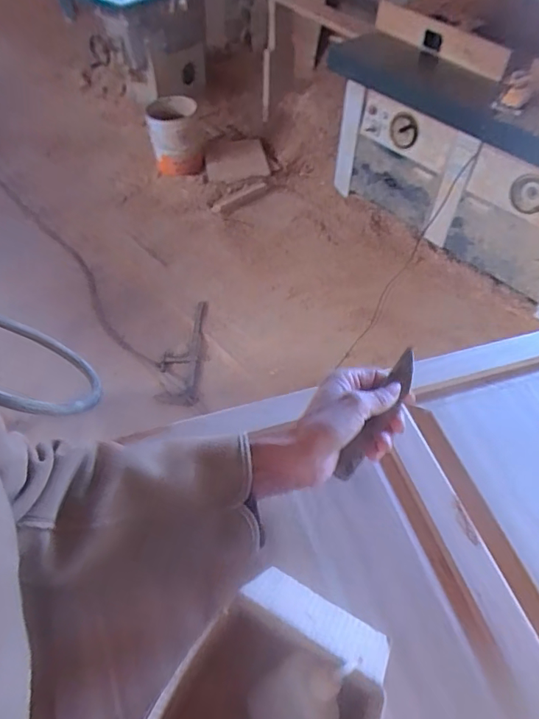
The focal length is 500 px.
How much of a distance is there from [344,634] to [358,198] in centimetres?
259.2

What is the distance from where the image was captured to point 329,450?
0.397m

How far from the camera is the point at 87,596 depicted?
37.9cm

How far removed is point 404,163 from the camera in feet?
7.369

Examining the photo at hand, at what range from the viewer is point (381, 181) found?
8.031 feet

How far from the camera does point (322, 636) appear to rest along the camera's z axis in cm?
31.0

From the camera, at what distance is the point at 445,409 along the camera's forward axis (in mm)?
541

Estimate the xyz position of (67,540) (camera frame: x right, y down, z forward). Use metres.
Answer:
(-0.150, 0.135, 0.369)

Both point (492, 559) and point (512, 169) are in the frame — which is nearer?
point (492, 559)

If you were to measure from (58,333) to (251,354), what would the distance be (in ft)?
2.931

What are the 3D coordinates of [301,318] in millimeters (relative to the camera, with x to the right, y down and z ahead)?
(150, -193, 2322)

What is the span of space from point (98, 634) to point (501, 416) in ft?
1.447

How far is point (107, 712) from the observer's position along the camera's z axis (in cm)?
36.0

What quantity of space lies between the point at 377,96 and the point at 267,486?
219.7cm

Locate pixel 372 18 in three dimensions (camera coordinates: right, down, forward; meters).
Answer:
(0.483, -1.592, 2.312)

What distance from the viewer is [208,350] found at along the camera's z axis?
2.121 m

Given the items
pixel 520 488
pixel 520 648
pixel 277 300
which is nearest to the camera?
pixel 520 648

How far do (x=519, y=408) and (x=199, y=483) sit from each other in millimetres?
367

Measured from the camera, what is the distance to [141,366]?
6.954 ft

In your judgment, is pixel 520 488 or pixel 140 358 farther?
pixel 140 358

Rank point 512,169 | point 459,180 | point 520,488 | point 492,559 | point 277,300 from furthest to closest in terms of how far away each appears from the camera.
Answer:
1. point 277,300
2. point 459,180
3. point 512,169
4. point 520,488
5. point 492,559

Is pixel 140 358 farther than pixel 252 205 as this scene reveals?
No

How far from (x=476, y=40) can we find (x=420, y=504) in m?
2.116
